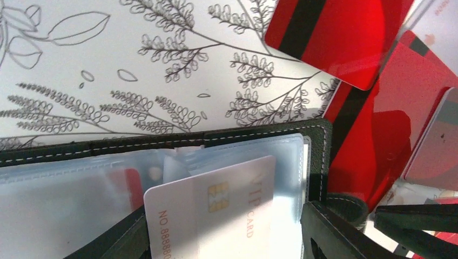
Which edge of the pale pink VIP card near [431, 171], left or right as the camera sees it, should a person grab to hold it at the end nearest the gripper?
left
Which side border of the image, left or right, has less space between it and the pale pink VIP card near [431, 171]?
right
